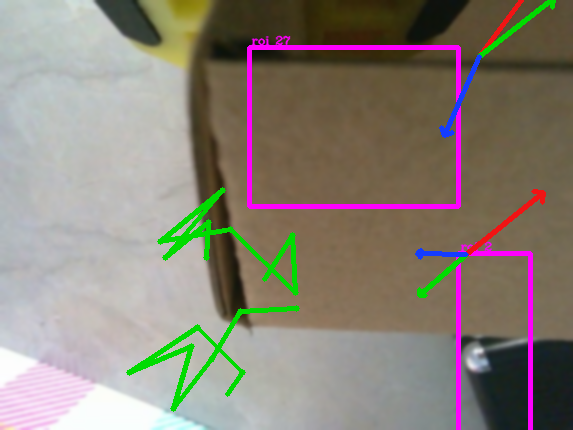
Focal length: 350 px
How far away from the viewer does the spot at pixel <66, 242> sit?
0.398 metres
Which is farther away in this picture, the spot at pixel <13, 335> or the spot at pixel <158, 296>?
the spot at pixel <13, 335>
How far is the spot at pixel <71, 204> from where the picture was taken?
0.388 metres
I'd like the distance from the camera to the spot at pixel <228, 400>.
0.382 metres
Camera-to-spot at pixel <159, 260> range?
0.373 metres
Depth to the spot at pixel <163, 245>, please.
0.369 metres
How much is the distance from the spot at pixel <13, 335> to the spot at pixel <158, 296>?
0.224 metres
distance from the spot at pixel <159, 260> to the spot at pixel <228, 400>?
0.171 metres
